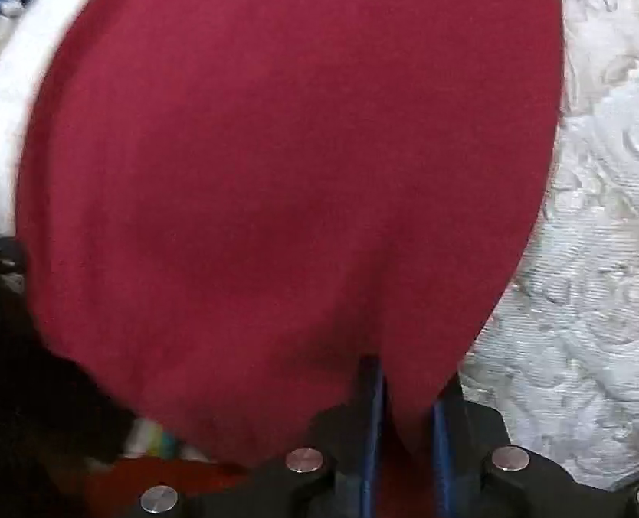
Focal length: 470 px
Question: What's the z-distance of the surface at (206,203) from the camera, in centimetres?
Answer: ~14.6 cm

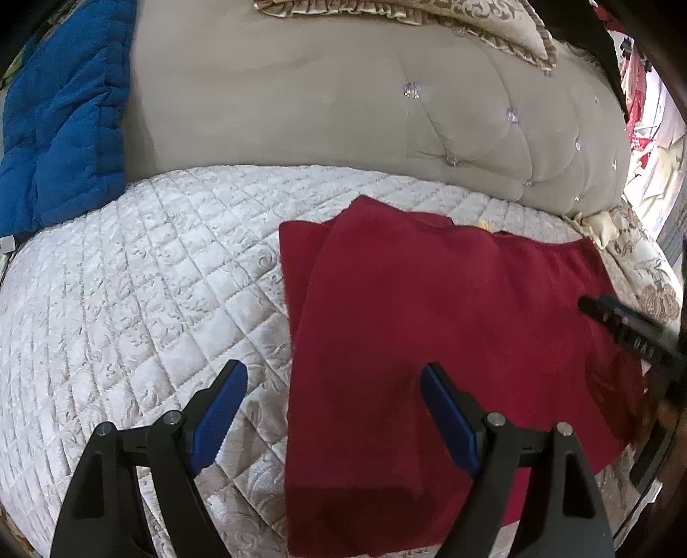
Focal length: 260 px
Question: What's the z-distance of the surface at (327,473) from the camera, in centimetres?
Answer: ~9.7 cm

